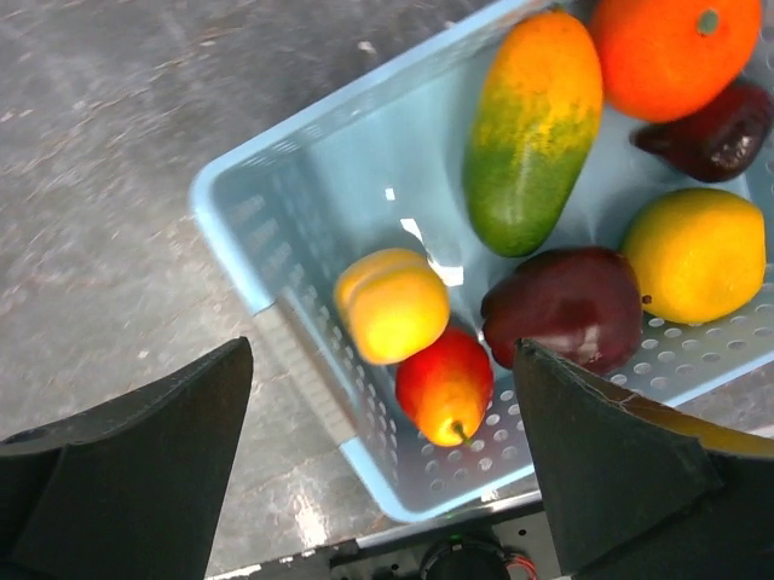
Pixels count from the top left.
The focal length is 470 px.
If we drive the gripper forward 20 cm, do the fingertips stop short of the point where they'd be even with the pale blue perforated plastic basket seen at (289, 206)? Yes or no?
No
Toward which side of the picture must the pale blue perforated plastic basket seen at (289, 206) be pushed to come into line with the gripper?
Right
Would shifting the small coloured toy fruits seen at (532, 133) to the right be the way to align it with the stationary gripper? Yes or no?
No
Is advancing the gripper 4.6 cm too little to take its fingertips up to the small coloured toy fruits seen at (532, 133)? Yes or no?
Yes
